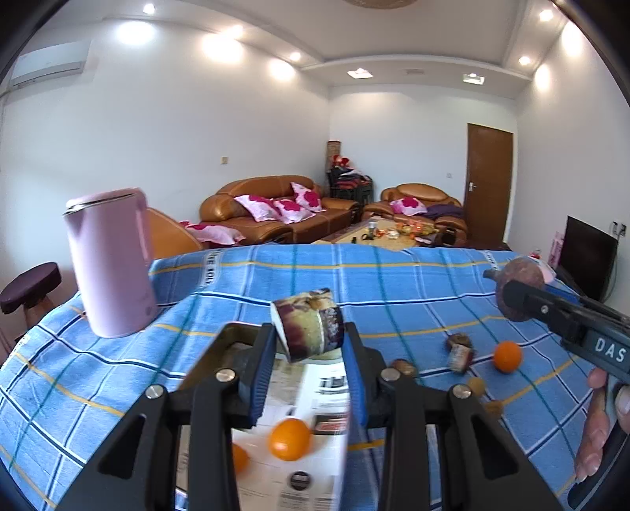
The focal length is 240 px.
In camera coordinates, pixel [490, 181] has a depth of 3.0 meters.
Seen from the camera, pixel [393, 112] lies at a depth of 3.4 meters.
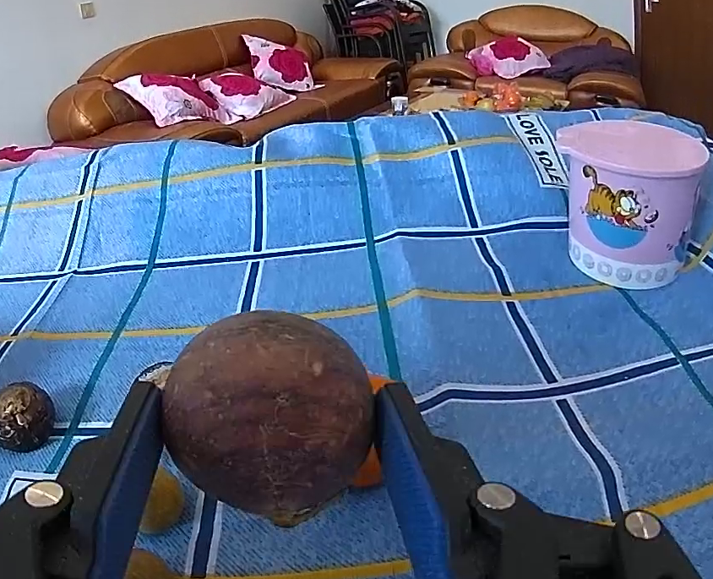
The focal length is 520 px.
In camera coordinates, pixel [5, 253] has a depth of 0.4 meters.
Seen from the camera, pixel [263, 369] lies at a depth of 0.1 meters.
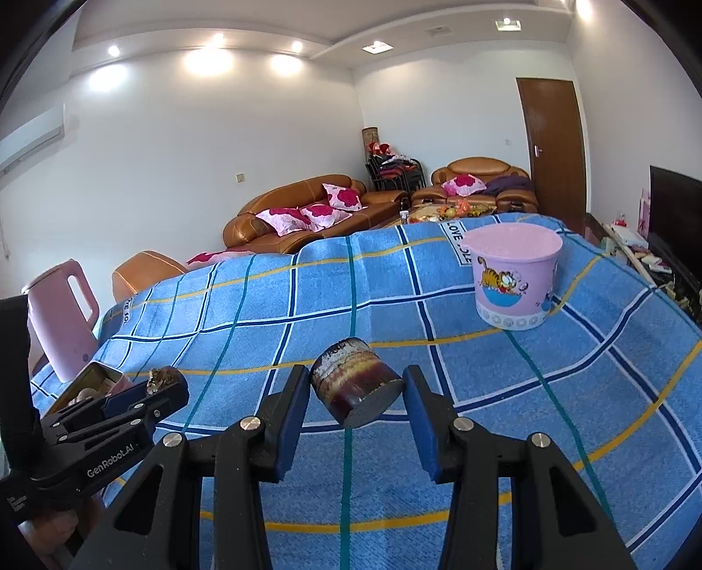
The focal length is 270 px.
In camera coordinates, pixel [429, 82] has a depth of 2.9 meters.
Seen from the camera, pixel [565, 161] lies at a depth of 2.5 meters.
